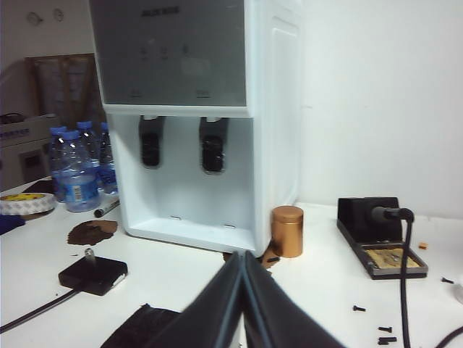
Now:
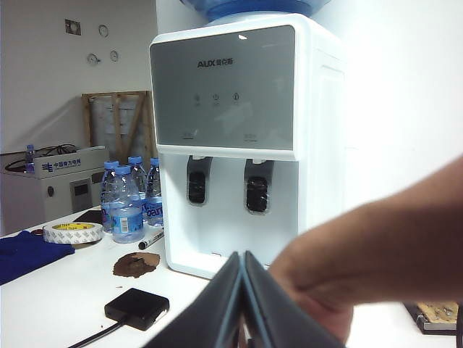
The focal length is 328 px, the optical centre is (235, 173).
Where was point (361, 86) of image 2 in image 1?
[316, 42]
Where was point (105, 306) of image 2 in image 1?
[60, 274]
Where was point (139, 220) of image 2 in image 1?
[93, 188]
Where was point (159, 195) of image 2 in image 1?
[113, 161]
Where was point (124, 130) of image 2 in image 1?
[74, 96]
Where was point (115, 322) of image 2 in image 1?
[70, 289]
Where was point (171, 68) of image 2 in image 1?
[113, 19]
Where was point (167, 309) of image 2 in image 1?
[125, 274]
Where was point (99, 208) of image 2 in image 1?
[50, 178]
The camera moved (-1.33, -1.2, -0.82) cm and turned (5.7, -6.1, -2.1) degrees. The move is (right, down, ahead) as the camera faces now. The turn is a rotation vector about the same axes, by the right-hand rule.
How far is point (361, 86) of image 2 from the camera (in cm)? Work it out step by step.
Match in image 1: (316, 42)
Lens distortion: small
Without the rotation = (316, 42) rotated by (-5.7, 6.1, 2.1) degrees = (355, 79)
Parallax in y = 79 − 86 = -7 px, too small to triangulate
Depth ≈ 59.4 cm
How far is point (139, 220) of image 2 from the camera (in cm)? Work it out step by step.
Match in image 1: (93, 188)
Lens distortion: small
Without the rotation = (93, 188) rotated by (-5.7, 6.1, 2.1) degrees = (131, 215)
Parallax in x = 131 − 139 = -8 px, too small to triangulate
Depth ≈ 70.7 cm
